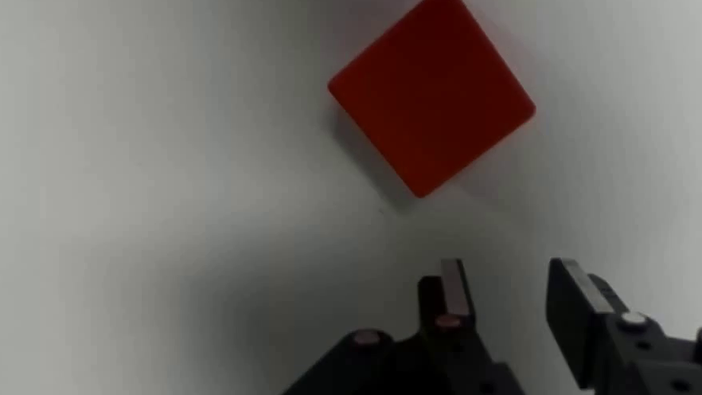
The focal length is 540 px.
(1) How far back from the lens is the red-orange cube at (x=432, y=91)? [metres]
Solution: 0.17 m.
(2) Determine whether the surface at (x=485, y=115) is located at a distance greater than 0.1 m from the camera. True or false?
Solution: True.
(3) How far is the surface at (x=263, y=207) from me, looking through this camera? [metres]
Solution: 0.25 m.
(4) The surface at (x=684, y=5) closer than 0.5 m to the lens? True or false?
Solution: True.
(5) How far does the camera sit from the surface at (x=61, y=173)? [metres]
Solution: 0.25 m.
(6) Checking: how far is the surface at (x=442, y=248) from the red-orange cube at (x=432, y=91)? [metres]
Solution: 0.09 m.
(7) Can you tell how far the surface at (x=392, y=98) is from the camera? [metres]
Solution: 0.18 m.
